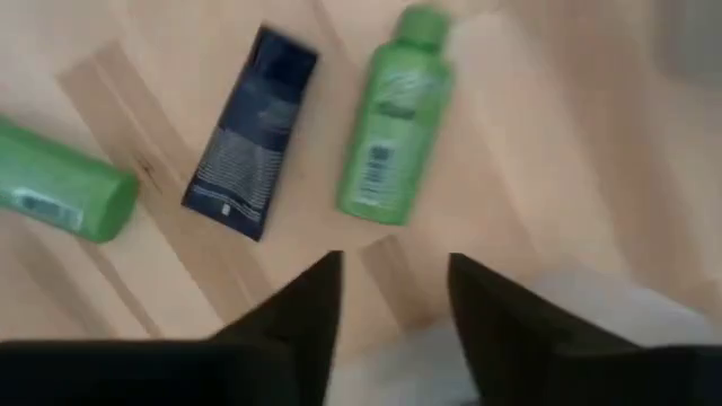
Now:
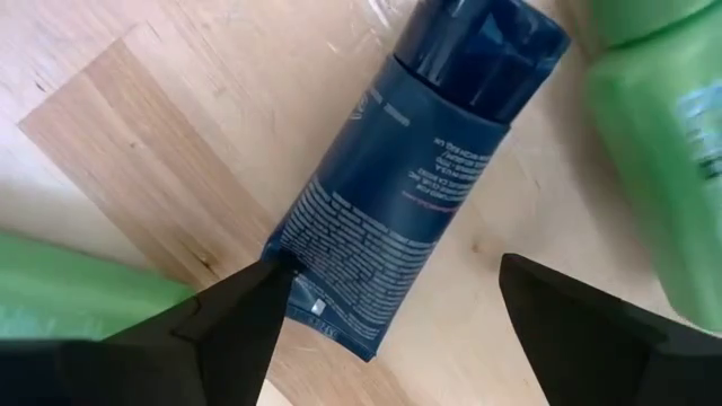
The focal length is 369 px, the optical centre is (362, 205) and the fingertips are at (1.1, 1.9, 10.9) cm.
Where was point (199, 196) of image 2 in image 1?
[146, 129]
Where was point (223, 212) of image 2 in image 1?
[159, 140]
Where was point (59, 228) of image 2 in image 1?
[63, 136]
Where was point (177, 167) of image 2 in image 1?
[137, 112]
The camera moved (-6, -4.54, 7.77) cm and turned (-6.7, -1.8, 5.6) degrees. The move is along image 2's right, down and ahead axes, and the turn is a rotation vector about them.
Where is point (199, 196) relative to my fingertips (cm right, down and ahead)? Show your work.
Same point in image 1: (146, 129)
Lens distortion: small
With the camera's turn undone = (146, 129) rotated by (6.7, 1.8, -5.6) degrees = (147, 106)
Parallax in y = 106 - 196 = -90 px
Pixels from centre = 106 - 205 = -99 px
Depth = (focal length · move down - pixels from centre · move ahead) / parallax = (369 · (-4.54) - (-99) · 7.77) / (-90) = (-1675.26 - (-769.23)) / (-90) = -906.03 / (-90) = 10.1 cm
Right of the camera = (x - centre x) · depth / focal length = (199 - 362) · 10.1 / 369 = -4.5 cm
Down from the camera = (y - centre y) · depth / focal length = (196 - 205) · 10.1 / 369 = -0.2 cm
Offset = (right, down, depth) - fingertips = (-4.5, -0.2, 10.1) - (1.1, 1.9, 10.9) = (-5.6, -2.1, -0.8) cm
Between the fingers? no
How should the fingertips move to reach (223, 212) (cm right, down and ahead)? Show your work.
Same point in image 1: (159, 140)
Lens distortion: small
With the camera's turn undone = (159, 140) rotated by (6.7, 1.8, -5.6) degrees = (162, 116)
Parallax in y = 116 - 212 = -96 px
Pixels from centre = 116 - 205 = -89 px
Depth = (focal length · move down - pixels from centre · move ahead) / parallax = (369 · (-4.54) - (-89) · 7.77) / (-96) = (-1675.26 - (-691.53)) / (-96) = -983.73 / (-96) = 10.2 cm
Right of the camera = (x - centre x) · depth / focal length = (223 - 362) · 10.2 / 369 = -3.8 cm
Down from the camera = (y - centre y) · depth / focal length = (212 - 205) · 10.2 / 369 = 0.2 cm
Offset = (right, down, depth) - fingertips = (-3.8, 0.2, 10.2) - (1.1, 1.9, 10.9) = (-4.9, -1.7, -0.7) cm
Between the fingers? maybe
